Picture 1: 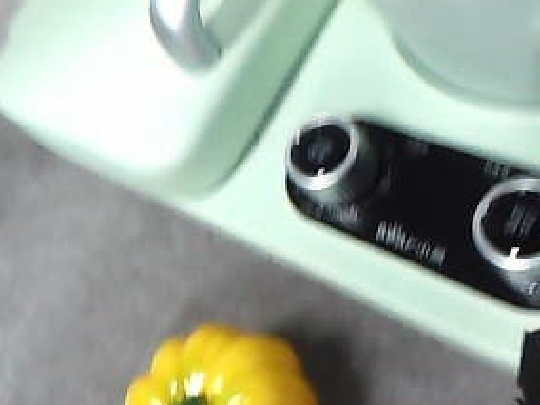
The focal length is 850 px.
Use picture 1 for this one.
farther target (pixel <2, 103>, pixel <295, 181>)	Pixel <2, 103>
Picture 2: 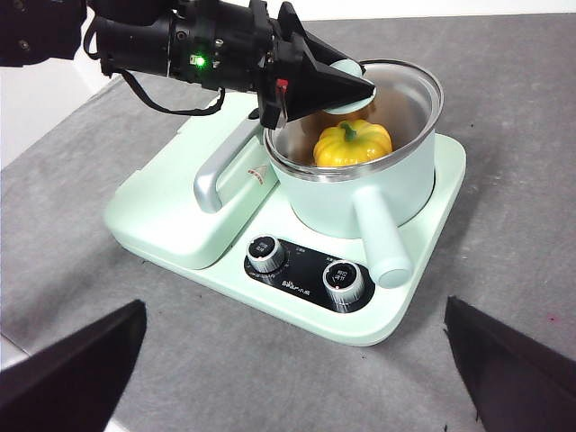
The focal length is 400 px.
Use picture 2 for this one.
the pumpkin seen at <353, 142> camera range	396 mm
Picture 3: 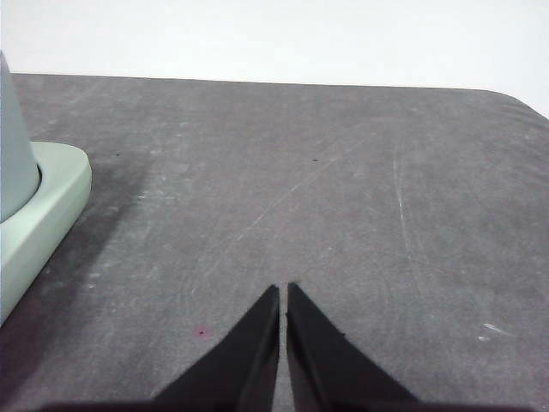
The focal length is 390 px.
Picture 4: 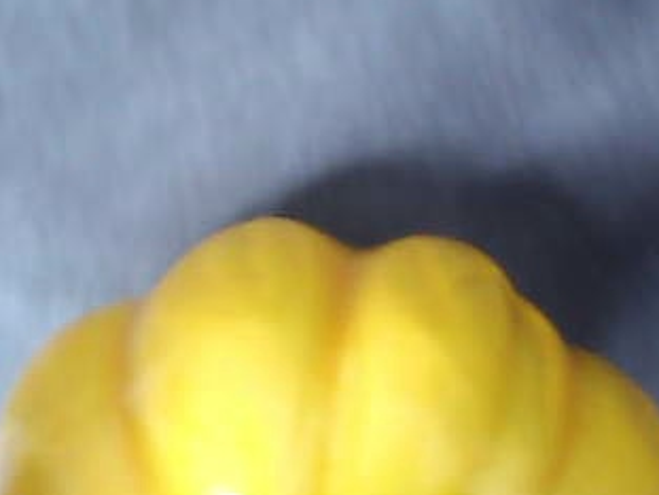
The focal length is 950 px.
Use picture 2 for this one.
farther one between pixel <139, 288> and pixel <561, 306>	Pixel <139, 288>
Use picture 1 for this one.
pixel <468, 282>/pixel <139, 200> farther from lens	Pixel <139, 200>
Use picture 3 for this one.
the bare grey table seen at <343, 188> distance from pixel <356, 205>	32 mm
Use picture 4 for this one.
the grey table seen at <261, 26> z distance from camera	127 mm
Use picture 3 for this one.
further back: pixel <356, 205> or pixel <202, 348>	Pixel <356, 205>
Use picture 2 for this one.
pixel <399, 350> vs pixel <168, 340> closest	Pixel <399, 350>
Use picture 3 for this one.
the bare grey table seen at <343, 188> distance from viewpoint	401 mm
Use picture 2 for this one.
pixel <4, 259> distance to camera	598 mm
